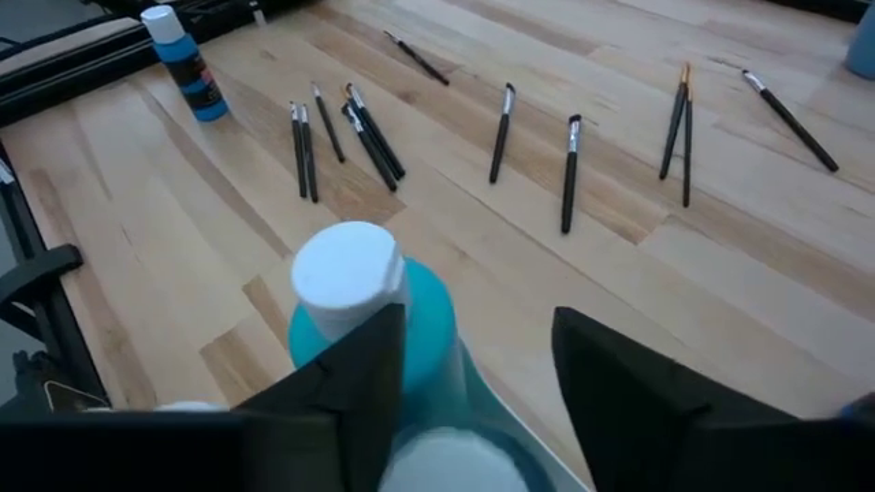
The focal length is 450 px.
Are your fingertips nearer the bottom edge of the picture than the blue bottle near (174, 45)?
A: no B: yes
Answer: B
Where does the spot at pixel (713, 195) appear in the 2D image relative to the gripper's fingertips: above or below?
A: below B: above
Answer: B
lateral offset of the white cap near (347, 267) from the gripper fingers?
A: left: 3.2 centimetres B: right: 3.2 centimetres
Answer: A
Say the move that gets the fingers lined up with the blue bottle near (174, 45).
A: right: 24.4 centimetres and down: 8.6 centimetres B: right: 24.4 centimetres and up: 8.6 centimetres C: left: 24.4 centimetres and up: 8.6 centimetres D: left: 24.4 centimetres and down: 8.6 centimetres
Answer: C
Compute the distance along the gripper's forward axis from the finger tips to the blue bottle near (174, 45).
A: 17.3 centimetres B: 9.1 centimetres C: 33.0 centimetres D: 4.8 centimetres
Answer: C
